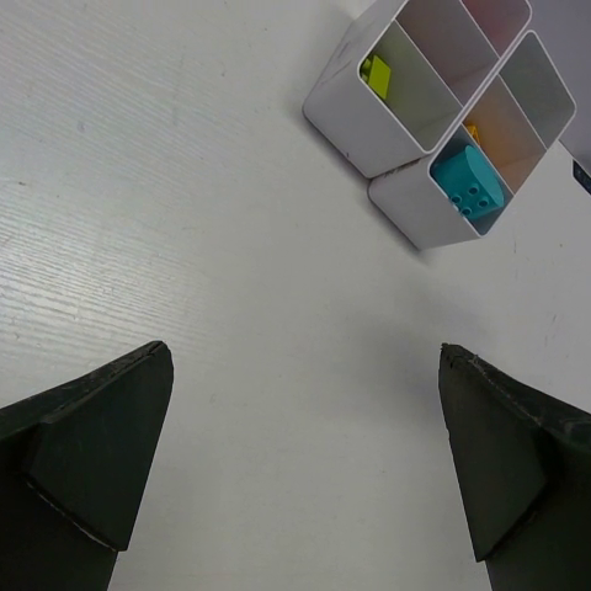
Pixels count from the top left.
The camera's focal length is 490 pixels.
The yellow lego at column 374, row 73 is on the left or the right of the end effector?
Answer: right
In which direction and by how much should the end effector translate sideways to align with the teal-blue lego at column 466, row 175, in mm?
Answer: right: 123
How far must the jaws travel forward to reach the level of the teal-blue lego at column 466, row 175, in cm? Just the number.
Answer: 25
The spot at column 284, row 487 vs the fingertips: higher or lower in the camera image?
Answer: lower
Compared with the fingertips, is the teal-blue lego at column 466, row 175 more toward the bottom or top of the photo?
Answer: top
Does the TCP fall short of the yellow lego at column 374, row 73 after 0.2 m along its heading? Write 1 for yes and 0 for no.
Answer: 1
